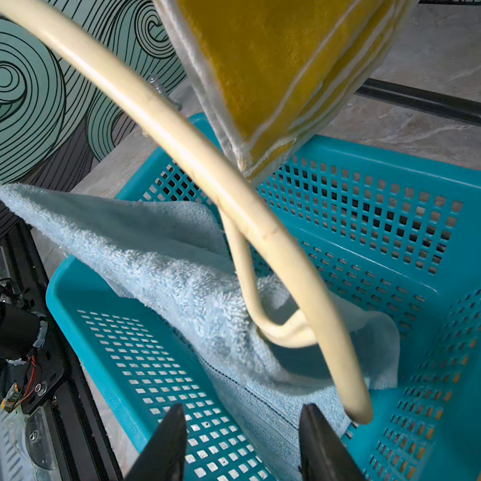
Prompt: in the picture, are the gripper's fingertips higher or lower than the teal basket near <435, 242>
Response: lower

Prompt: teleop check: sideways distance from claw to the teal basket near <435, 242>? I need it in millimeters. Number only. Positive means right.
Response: 157

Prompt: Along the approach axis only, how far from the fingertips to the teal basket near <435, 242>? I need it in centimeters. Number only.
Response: 15.2

